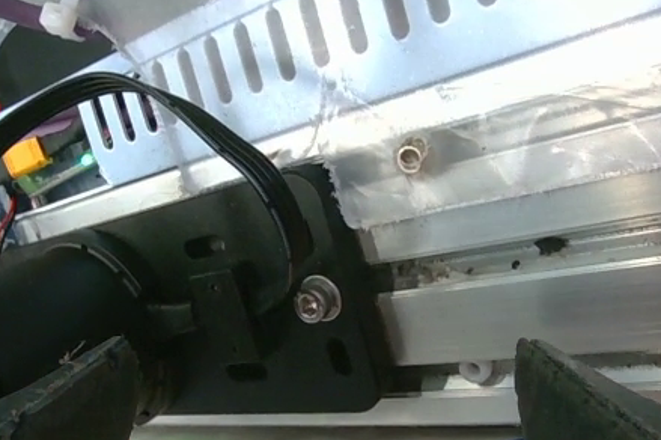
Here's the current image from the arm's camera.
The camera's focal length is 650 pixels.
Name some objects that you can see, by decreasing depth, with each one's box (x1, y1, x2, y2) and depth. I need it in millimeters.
- small metal screw: [458, 360, 495, 386]; 172 mm
- small metal screw: [396, 137, 428, 175]; 155 mm

